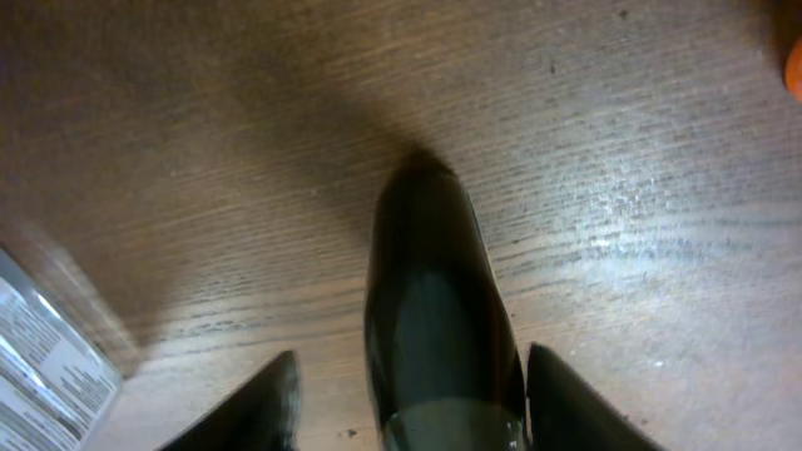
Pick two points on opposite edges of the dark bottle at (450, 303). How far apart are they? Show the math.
Physical size ≈ 2.9 cm
Opposite edges: (364, 314), (499, 298)
Apparent size = √((499 - 364)² + (314 - 298)²) = 136 px
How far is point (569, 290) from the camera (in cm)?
16.3
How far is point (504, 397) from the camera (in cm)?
7.2
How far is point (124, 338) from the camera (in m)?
0.18
